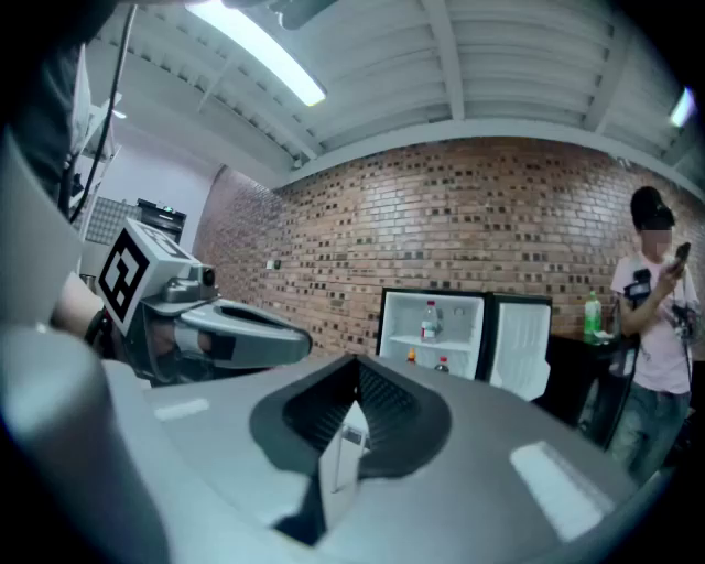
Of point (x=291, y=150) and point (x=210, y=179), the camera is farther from point (x=210, y=179).
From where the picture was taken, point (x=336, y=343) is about 1.22 meters away.
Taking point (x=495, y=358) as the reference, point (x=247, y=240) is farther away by 1.85 meters.
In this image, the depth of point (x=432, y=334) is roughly 0.62 meters.
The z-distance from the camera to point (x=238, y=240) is 2.45 meters.
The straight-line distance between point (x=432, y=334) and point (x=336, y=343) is 0.81 meters.
